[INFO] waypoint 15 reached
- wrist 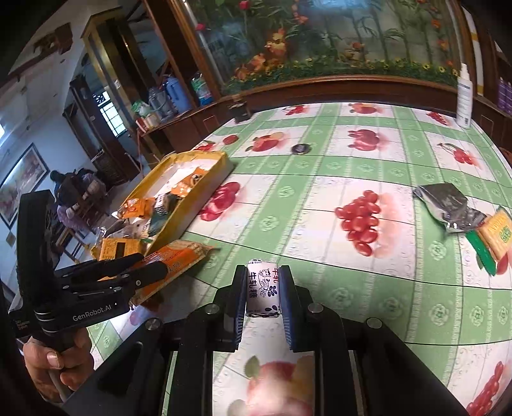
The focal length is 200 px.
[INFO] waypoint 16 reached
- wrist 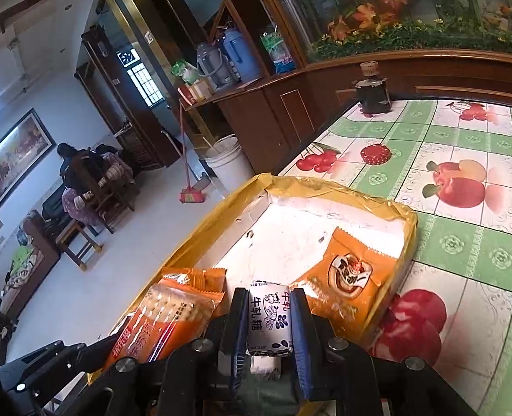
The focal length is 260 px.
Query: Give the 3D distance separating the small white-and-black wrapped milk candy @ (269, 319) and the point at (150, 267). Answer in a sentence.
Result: I get 74.3 inches.
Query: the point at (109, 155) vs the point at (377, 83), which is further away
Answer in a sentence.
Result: The point at (109, 155), it's more distant.
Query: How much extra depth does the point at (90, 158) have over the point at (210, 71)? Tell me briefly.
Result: 41.1 inches more distance.
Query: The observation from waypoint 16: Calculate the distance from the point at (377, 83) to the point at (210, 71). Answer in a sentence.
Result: The distance is about 51.3 inches.
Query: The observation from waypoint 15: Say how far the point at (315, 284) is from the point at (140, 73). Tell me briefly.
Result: Around 96.4 inches, point to point.
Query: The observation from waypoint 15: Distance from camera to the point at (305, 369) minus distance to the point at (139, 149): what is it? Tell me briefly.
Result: Looks like -71.8 inches.
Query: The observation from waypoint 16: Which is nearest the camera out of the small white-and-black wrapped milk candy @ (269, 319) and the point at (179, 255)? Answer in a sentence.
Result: I'd say the small white-and-black wrapped milk candy @ (269, 319).
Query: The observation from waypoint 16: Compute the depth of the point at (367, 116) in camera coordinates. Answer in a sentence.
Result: It's roughly 16.0 inches from the lens.
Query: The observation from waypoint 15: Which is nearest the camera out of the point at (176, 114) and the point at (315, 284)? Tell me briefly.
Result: Closer: the point at (315, 284)
